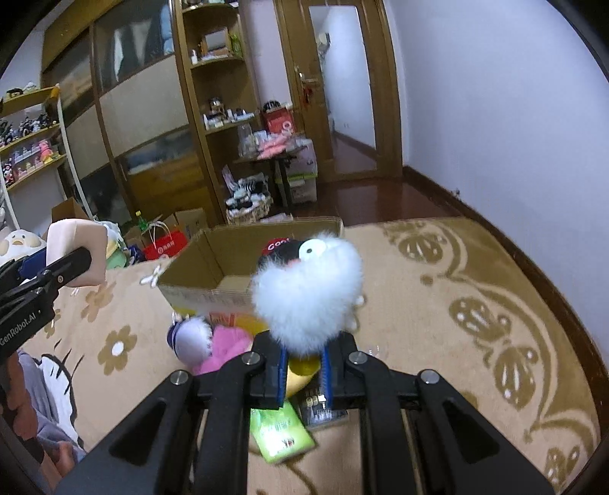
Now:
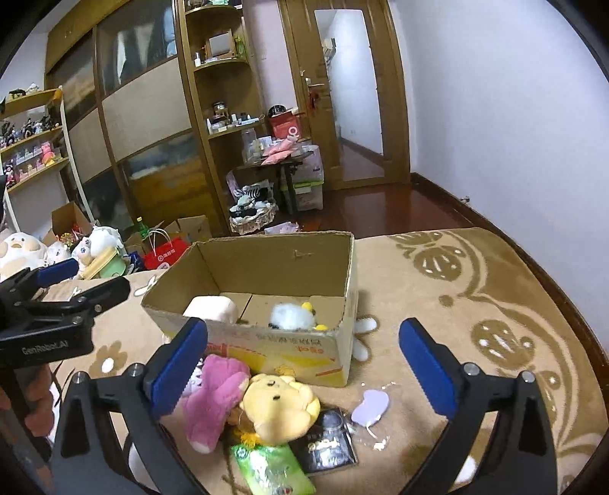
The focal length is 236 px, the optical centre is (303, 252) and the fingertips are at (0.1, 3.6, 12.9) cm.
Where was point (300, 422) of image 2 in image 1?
[301, 375]
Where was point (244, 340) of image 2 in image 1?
[250, 308]
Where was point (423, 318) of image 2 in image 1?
[405, 294]
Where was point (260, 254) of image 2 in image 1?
[260, 239]
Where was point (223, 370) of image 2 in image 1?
[231, 338]
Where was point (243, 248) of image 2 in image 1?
[244, 234]
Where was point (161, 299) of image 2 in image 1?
[175, 278]
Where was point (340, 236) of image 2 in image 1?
[331, 222]
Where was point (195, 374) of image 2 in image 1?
[206, 344]
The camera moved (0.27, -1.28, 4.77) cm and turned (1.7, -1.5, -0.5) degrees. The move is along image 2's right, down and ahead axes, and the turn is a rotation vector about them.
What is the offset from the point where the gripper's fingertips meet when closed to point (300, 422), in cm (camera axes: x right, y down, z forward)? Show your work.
In image 1: (301, 375)
Lens distortion: too large to triangulate
Depth ≈ 14.4 cm
Right of the camera ≈ -0.2 cm
Down from the camera ≈ 12.8 cm
From the fingertips = (right, down, depth) - fingertips = (-0.2, 12.8, 14.4) - (0.1, 3.6, 12.9) = (-0.3, 9.2, 1.5) cm
Would the fingertips close on that exact spot? no
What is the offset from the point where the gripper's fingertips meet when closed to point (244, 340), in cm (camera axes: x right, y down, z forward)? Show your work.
In image 1: (250, 308)
Lens distortion: too large to triangulate
Depth ≈ 20.4 cm
Right of the camera ≈ -5.5 cm
Down from the camera ≈ 8.2 cm
From the fingertips = (right, down, depth) - fingertips = (-5.5, 8.2, 20.4) - (0.1, 3.6, 12.9) = (-5.6, 4.6, 7.5) cm
Would the fingertips close on that exact spot? no
